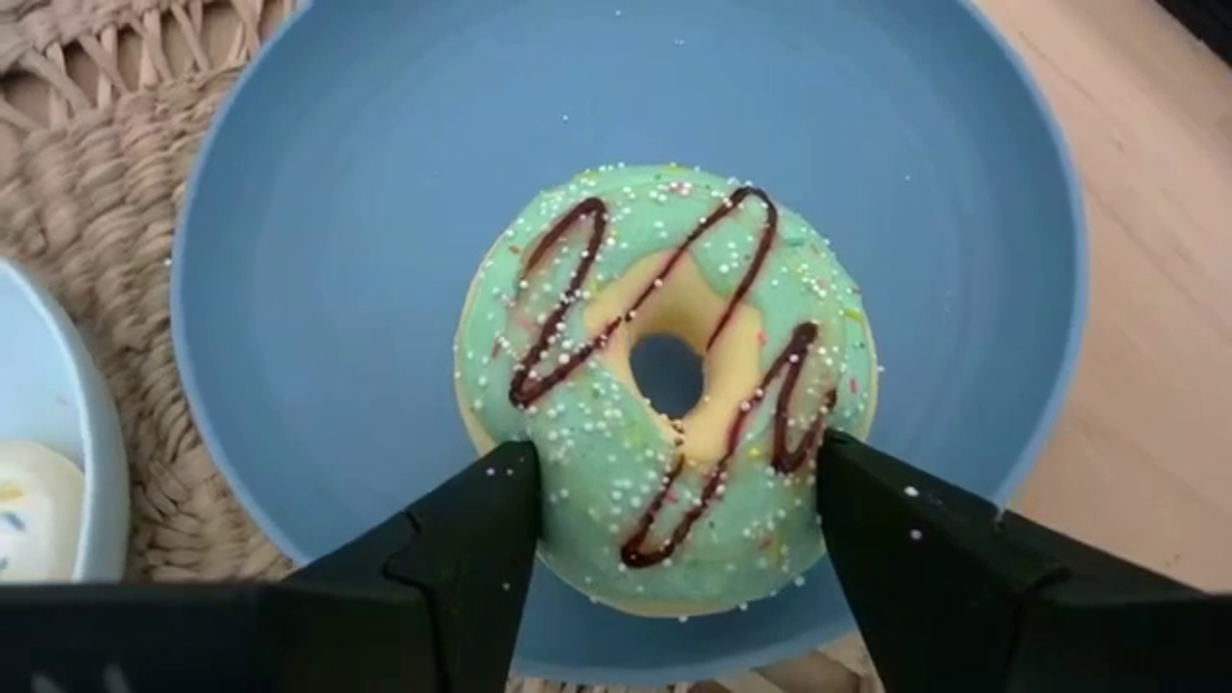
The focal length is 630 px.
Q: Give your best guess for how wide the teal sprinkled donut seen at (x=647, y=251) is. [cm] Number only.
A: 6.5
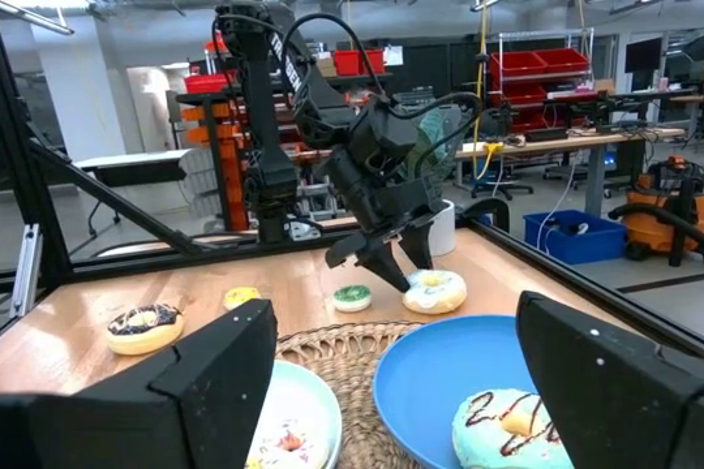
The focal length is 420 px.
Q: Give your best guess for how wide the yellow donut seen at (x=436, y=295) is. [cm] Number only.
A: 7.0
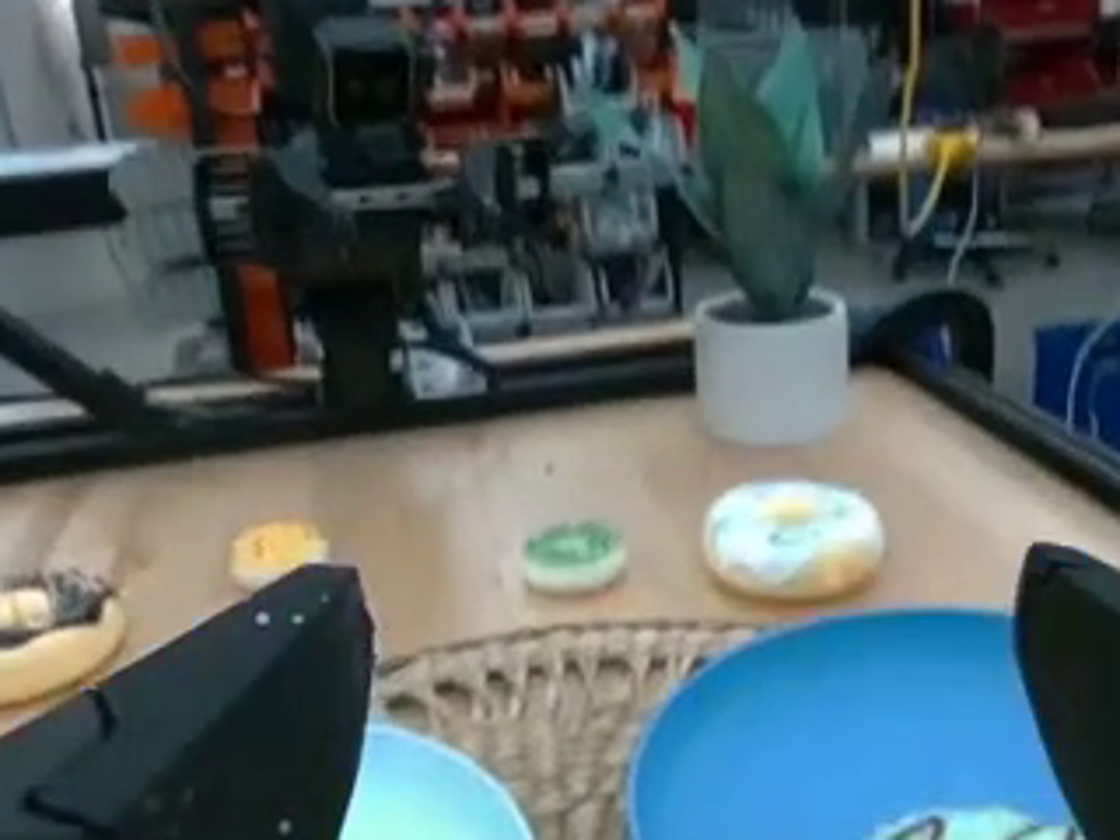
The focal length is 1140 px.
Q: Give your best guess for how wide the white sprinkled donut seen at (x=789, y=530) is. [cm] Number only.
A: 7.9
